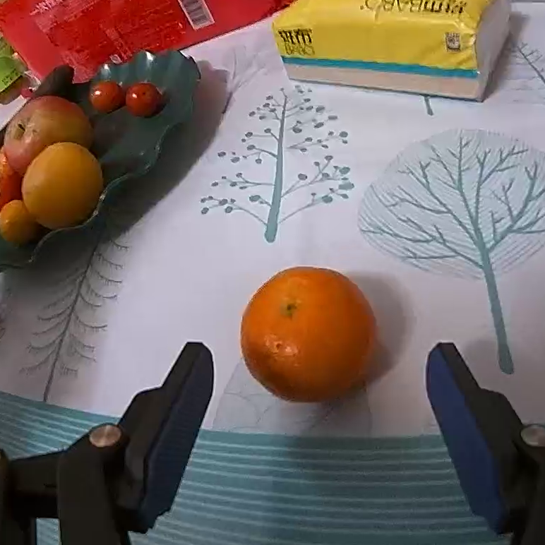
Prompt: After a pan to centre the dark green wavy plate seen at (127,141) that goes twice as far as needed, on which side of centre does the dark green wavy plate seen at (127,141) end up, right or left?
Response: right

Prompt: Stretching a string straight from the camera to each, which of the red apple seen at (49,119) or the orange seen at (308,332) needs more string?
Response: the red apple

Prompt: A rangefinder aimed at the orange seen at (308,332) accidentally measured the red apple instead. Is the resulting reading for the orange seen at (308,332) too low or too high?
Response: too high

Prompt: If someone at the camera is told to take the leftmost of the two, which do they pick, the red apple or the orange seen at (308,332)?
Response: the red apple

Prompt: Sweeping your eyes across this photo in one direction, from which side, left or right, should you start so that the orange seen at (308,332) is seen before the red apple?
Response: right

Prompt: Which half of a mirrored copy of this photo contains the part of the dark green wavy plate seen at (127,141), right or left?
Response: right

